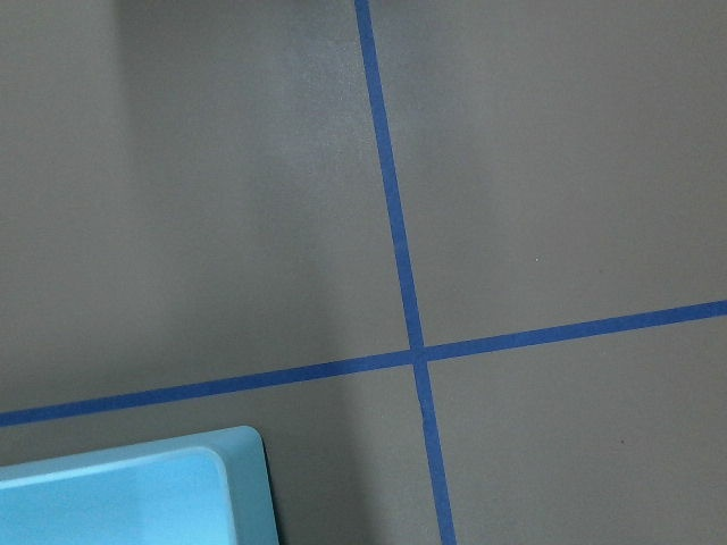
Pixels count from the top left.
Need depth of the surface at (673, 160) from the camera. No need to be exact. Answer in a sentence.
It's 37 centimeters away.

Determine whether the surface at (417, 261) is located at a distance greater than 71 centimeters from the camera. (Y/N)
N

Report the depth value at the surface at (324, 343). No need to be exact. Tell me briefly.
About 38 centimeters from the camera.

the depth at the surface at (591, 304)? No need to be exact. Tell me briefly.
Close to 37 centimeters.

